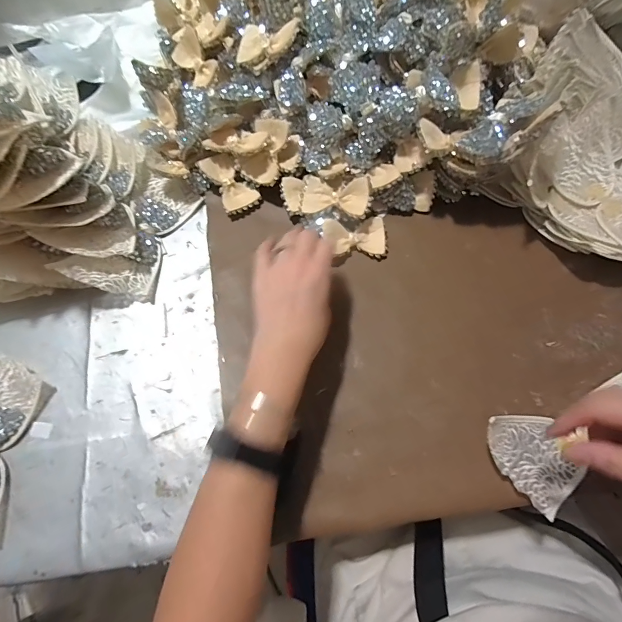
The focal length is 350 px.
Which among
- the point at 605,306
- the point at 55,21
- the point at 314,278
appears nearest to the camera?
the point at 314,278

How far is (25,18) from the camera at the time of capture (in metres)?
0.57

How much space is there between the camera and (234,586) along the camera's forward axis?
22.9 centimetres

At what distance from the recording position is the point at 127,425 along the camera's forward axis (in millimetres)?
380

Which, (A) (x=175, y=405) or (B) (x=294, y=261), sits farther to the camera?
(A) (x=175, y=405)

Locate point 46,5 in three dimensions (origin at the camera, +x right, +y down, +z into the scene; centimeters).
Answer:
(-43.3, -50.0, 56.9)

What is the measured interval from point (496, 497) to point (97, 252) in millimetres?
501

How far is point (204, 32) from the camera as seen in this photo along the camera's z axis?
1.606 ft

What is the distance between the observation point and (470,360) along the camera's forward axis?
39.4 cm

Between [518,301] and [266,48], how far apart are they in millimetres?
445

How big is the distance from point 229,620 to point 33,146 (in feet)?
1.60

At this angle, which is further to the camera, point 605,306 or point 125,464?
point 605,306

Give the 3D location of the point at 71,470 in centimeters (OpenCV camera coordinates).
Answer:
(-25.0, 16.6, 36.2)

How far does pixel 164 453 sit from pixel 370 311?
275 mm

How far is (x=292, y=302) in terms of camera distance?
1.035ft

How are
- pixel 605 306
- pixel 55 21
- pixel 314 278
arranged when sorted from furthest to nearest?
pixel 55 21
pixel 605 306
pixel 314 278

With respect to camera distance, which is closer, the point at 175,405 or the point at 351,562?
the point at 175,405

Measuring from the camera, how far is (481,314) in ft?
1.36

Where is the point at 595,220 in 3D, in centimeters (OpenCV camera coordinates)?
(34.9, -11.1, 42.5)

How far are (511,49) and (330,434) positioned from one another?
1.604ft

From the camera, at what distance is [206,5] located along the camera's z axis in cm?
51.1

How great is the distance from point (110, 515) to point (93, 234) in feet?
1.02

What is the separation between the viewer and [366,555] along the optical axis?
17.36 inches
